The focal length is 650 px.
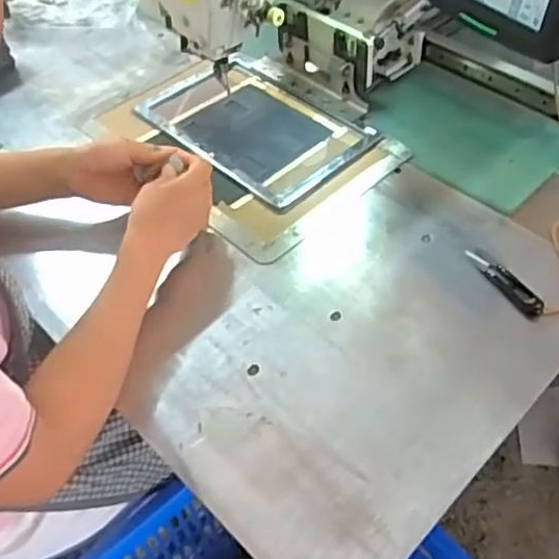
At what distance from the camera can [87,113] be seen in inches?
36.31

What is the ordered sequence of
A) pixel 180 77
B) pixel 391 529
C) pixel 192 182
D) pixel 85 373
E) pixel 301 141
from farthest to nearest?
1. pixel 180 77
2. pixel 301 141
3. pixel 192 182
4. pixel 85 373
5. pixel 391 529

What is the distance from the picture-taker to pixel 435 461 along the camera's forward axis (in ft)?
1.795

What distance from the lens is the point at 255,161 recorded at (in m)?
0.833

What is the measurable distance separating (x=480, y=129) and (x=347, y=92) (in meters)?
0.194

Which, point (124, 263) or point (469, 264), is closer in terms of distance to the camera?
point (124, 263)

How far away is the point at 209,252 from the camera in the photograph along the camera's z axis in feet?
2.404

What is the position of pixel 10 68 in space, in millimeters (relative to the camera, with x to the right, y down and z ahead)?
(-407, -322, 996)

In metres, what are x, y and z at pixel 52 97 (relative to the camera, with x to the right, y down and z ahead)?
(-0.331, -0.267, 0.958)

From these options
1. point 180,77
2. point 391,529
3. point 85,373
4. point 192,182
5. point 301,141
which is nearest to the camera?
point 391,529

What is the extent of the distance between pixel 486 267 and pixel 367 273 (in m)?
0.128

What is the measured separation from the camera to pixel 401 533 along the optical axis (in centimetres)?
51.2

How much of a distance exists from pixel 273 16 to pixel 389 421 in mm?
503

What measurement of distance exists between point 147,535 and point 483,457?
1.419ft

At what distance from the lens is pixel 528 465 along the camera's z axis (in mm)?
1443

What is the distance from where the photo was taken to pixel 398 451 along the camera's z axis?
1.830 ft

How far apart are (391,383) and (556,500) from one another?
98.8 centimetres

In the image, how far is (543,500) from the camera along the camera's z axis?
138.8cm

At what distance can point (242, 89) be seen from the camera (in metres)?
0.927

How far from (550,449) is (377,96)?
94.6cm

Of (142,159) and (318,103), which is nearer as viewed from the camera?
(142,159)

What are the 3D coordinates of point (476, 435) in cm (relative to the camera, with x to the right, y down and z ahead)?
(17.0, 13.4, 56.0)

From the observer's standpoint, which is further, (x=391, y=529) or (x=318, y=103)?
(x=318, y=103)
